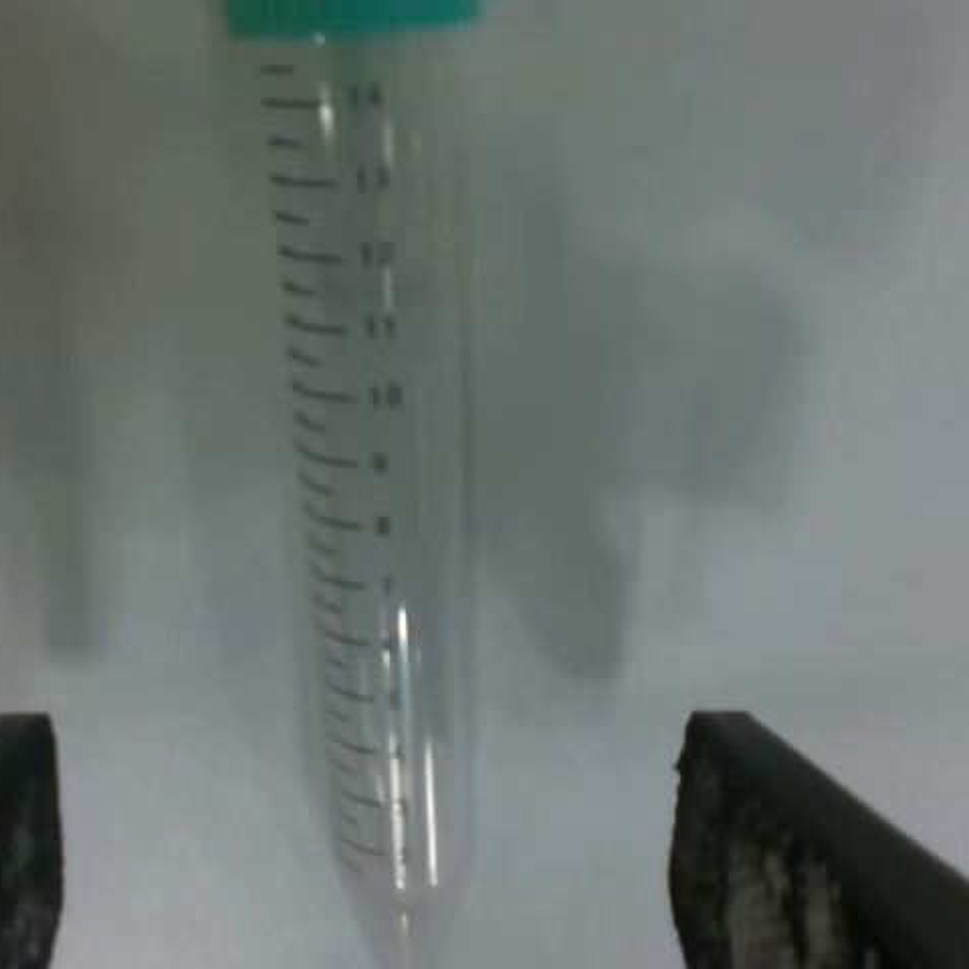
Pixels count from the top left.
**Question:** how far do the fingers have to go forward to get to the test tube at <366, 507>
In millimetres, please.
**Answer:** 29

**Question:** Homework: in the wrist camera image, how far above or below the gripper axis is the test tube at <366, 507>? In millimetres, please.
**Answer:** up by 19

